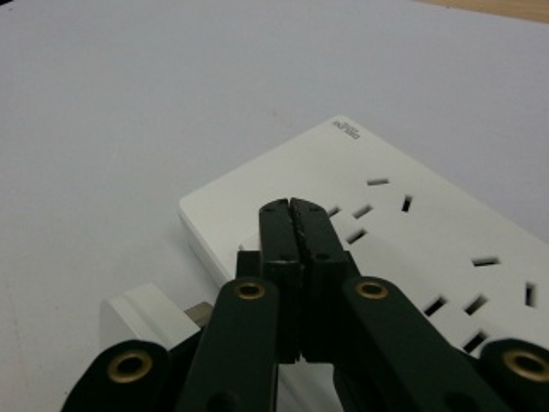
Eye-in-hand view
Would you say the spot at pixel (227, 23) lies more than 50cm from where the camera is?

no

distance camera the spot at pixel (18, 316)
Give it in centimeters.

about 14.0cm

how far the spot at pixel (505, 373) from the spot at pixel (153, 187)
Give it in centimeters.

about 16.0cm

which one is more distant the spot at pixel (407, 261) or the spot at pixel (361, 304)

the spot at pixel (407, 261)

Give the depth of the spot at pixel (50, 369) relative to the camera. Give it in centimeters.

about 12.6cm

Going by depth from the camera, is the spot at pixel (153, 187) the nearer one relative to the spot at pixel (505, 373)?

no

